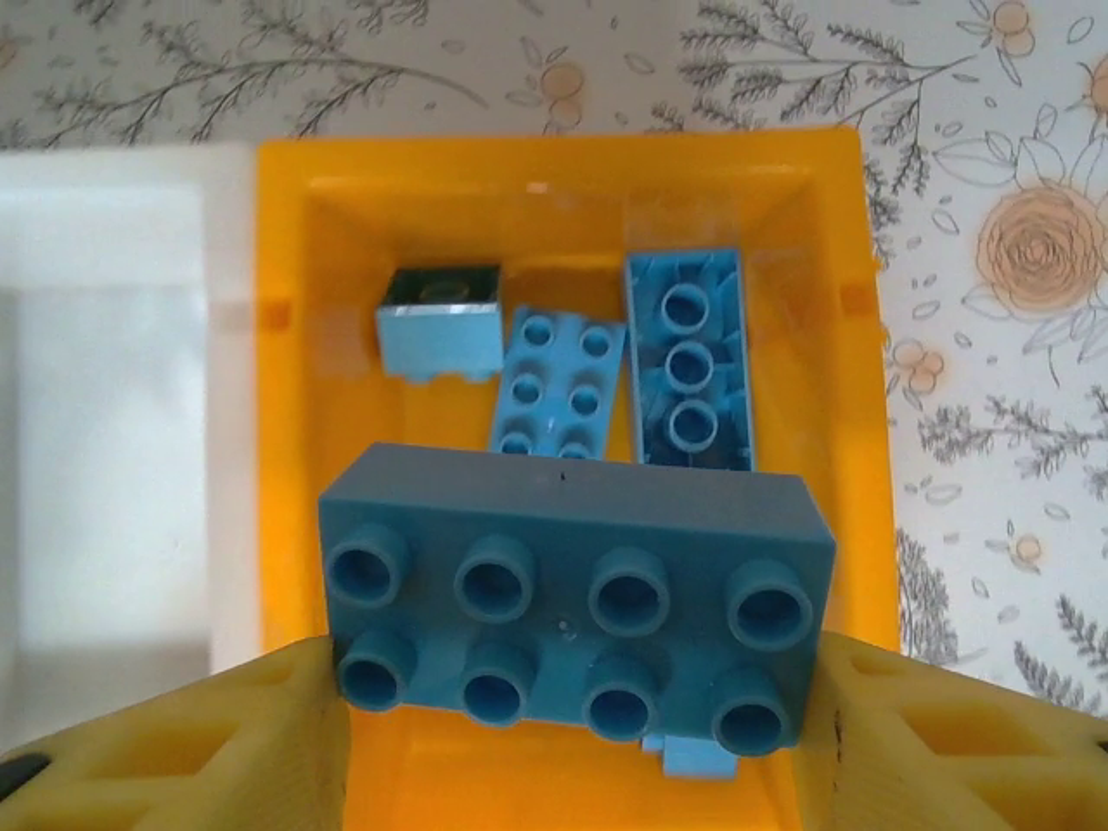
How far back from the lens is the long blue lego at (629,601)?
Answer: Approximately 8.1 centimeters.
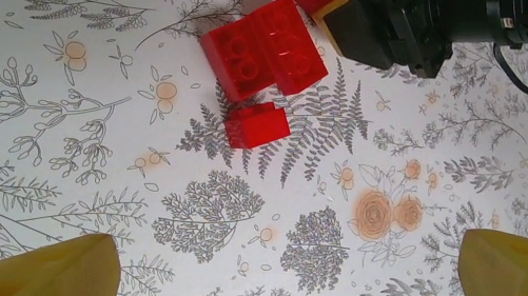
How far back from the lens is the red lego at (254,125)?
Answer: Approximately 25.7 centimeters.
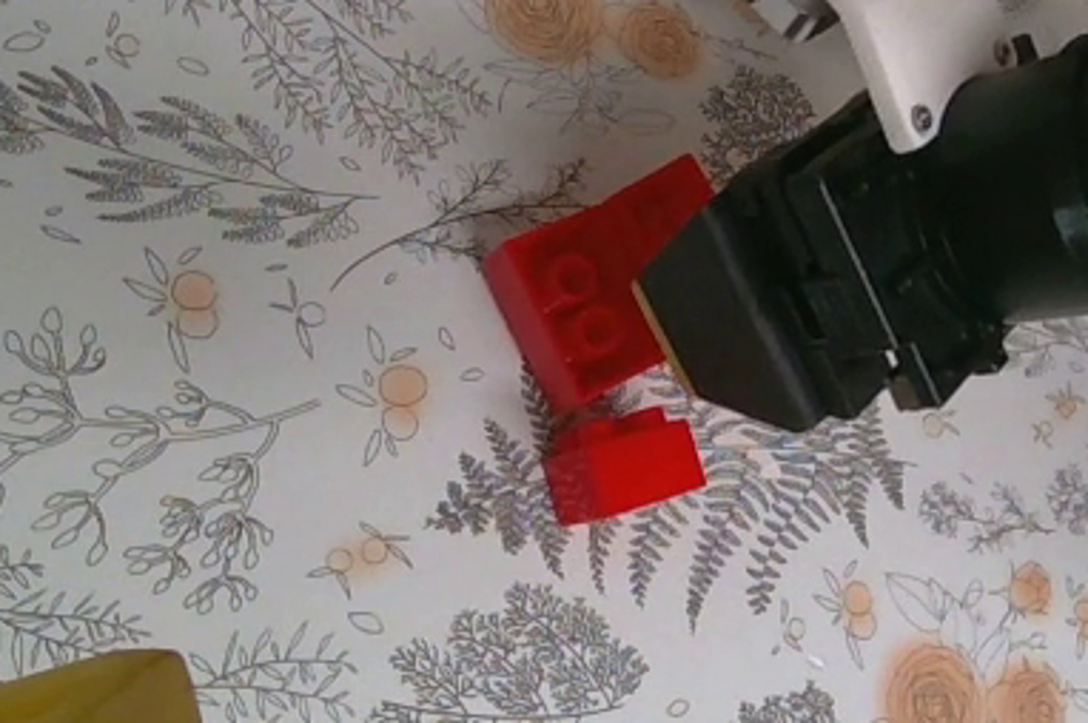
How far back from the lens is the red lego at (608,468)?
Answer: Approximately 28.4 centimeters.
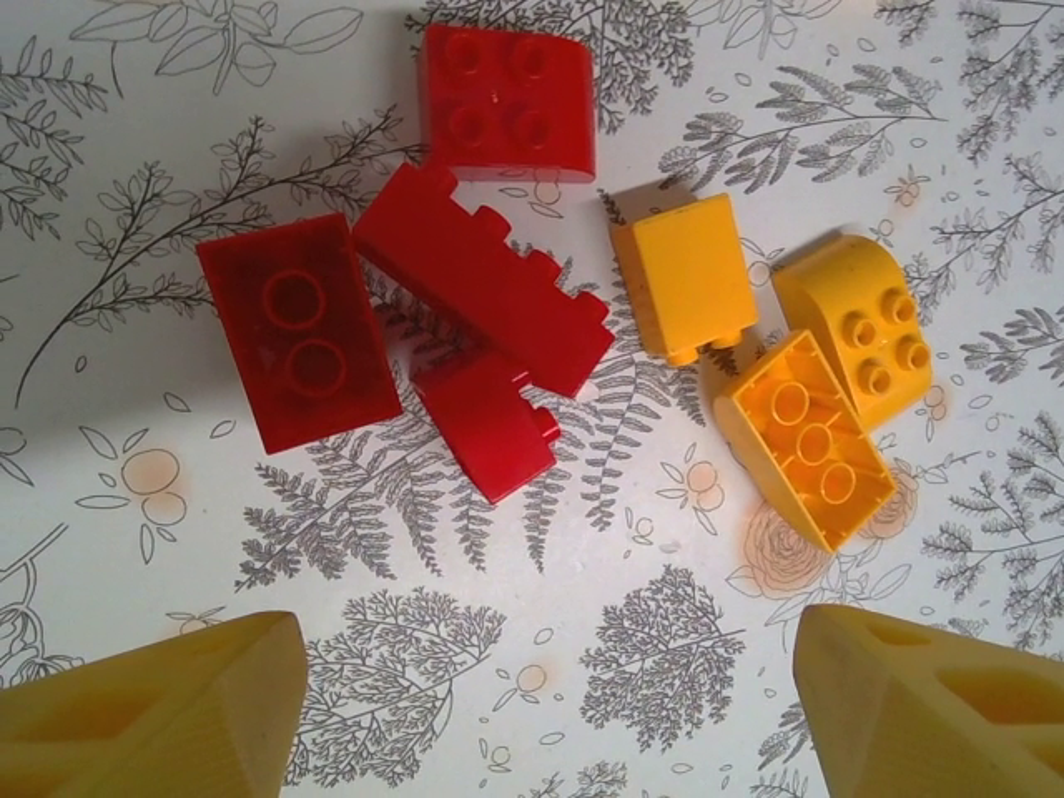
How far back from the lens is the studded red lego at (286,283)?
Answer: Approximately 14.4 centimeters.
